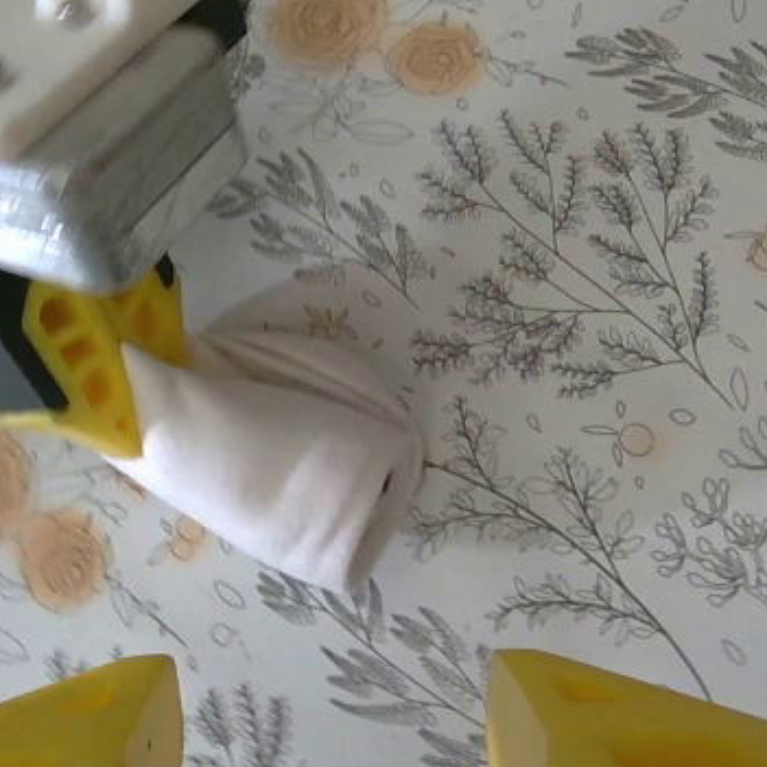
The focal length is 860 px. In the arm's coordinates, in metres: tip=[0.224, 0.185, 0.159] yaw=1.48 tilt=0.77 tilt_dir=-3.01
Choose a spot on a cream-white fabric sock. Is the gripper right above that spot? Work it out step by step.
Cream-white fabric sock: at (280, 444)
Going straight down, the gripper lands at: (445, 658)
Gap right in the picture ≈ -0.035 m
Gap up in the picture ≈ 0.053 m
Picture right, in the arm's axes = (cos(yaw), sin(yaw)) = (cos(1.48), sin(1.48)) = (0.091, 0.996)
Picture up, in the arm's axes = (-sin(yaw), cos(yaw)) = (-0.996, 0.091)
Move = gap right × picture right + gap up × picture up = -0.035 × (0.091, 0.996) + 0.053 × (-0.996, 0.091) = (-0.056, -0.030) m
Target = tip + move = (0.224, 0.185) + (-0.056, -0.030) = (0.168, 0.155) m
Length of the move = √((-0.056)² + (-0.030)²) = 0.064 m
Lined up (within 0.02 m)? 0.064 ≥ 0.02, so no
